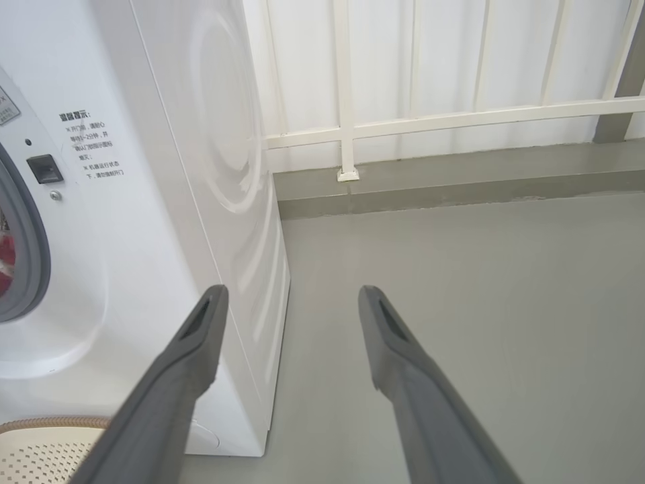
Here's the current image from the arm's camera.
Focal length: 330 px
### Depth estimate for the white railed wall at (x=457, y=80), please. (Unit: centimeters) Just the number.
111.9

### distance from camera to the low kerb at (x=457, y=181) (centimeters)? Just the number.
111.1

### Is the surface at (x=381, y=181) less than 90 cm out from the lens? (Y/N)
N

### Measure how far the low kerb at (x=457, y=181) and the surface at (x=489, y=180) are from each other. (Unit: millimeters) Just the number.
90

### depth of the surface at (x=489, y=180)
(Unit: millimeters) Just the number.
1088

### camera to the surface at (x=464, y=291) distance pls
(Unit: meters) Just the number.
0.772

